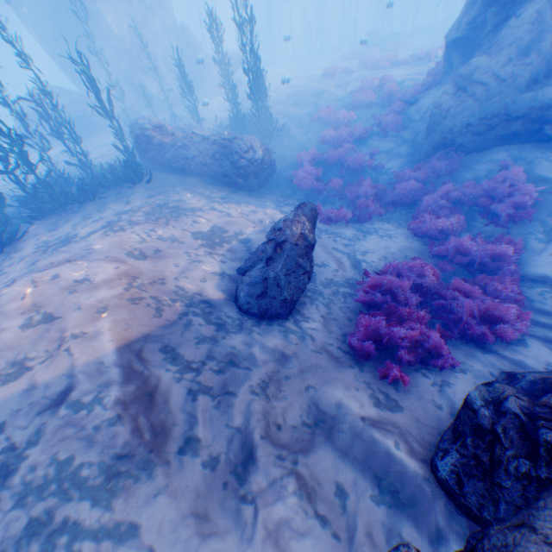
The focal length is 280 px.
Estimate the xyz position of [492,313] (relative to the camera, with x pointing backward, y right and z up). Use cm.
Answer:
(-527, 414, -72)

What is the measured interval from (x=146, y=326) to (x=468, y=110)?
12123 millimetres

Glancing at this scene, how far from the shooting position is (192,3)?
216 feet

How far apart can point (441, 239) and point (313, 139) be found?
10428 mm

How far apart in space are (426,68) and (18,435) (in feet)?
80.8

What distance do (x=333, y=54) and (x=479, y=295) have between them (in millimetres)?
44758

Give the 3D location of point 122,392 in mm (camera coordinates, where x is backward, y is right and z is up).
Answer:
(-3307, -1844, -1390)

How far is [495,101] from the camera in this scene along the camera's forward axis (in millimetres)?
9102

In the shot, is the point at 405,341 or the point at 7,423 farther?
the point at 405,341

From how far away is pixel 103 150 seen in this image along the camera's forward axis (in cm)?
1738

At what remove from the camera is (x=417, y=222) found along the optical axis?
28.9 ft

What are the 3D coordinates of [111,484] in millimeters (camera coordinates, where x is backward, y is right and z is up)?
(-2504, -1491, -1890)

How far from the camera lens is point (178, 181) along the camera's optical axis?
11.1 metres

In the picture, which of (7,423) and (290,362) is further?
(290,362)

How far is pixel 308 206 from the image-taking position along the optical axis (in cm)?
618

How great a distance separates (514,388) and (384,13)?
52.2m

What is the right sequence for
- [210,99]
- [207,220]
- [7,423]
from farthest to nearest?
[210,99] → [207,220] → [7,423]

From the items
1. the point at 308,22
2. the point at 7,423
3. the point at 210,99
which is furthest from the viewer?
the point at 308,22

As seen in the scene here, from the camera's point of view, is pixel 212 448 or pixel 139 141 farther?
pixel 139 141

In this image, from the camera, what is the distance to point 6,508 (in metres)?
2.34

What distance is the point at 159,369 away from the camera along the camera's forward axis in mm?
3674

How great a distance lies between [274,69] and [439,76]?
104 feet

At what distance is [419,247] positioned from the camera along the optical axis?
8234mm
